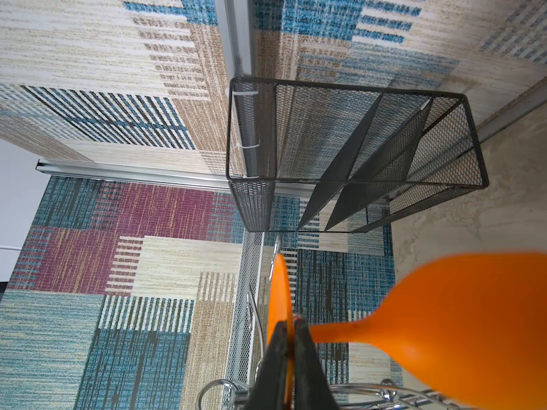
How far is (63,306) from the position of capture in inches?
23.09

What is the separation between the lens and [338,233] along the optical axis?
0.660 m

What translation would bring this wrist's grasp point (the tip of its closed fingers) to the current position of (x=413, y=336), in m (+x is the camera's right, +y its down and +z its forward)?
(0.063, 0.011, 0.015)

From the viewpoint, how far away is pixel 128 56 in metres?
0.312

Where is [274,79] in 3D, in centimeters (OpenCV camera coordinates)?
(0.2, -13.7, 27.0)

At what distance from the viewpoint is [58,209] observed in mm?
650

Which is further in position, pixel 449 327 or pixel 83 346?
pixel 83 346

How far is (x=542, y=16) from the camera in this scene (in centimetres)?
21.4

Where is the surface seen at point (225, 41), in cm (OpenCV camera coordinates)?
(-4.7, -15.4, 23.5)

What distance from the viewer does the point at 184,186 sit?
67.8cm

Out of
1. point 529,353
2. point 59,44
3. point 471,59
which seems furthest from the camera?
point 59,44

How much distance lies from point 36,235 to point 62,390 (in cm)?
34.5

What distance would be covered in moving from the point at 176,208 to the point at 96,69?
14.84 inches

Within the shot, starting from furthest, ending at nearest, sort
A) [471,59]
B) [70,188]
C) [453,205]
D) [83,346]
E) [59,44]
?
[70,188]
[83,346]
[453,205]
[59,44]
[471,59]

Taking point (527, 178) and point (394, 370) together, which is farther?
point (394, 370)

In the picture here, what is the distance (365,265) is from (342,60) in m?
0.512

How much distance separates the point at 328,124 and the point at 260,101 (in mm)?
162

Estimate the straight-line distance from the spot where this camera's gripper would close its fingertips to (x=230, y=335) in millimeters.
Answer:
525

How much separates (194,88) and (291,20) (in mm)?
176

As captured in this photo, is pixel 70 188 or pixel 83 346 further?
pixel 70 188

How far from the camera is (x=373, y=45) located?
0.272 metres

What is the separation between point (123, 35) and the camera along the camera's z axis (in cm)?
28.5

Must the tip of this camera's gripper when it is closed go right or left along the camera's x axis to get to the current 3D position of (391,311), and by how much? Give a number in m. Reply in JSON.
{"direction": "right", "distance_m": 0.056}

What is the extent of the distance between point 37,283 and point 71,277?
0.073 meters

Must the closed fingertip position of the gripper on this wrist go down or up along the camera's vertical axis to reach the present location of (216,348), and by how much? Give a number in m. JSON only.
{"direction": "down", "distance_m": 0.276}

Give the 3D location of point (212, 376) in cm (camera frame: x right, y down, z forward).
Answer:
(-14.2, 37.7, 56.0)

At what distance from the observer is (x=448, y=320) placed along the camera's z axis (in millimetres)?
105
